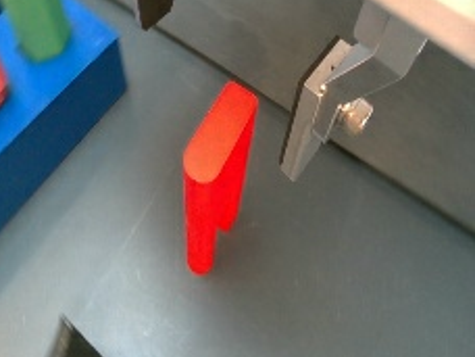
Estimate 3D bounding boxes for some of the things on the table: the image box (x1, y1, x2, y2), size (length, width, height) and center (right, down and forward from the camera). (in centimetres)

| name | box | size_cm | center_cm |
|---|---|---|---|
| red plastic block | [183, 81, 258, 273] | [5.3, 2.2, 10.1] | [-1.4, 0.2, 21.0] |

